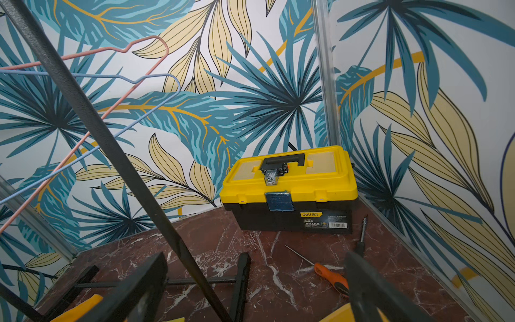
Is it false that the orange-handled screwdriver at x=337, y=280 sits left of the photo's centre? yes
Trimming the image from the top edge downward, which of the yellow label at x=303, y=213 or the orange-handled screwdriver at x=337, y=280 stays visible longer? the orange-handled screwdriver
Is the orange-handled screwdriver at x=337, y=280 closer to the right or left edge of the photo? right
